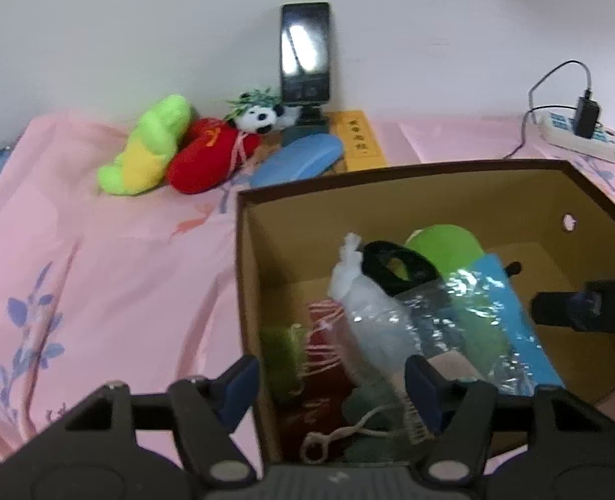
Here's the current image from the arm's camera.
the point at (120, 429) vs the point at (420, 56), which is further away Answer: the point at (420, 56)
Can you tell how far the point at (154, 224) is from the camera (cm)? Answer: 45.5 centimeters
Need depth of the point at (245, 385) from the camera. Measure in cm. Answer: 11.8 centimeters
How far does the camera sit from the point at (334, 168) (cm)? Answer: 49.0 centimeters
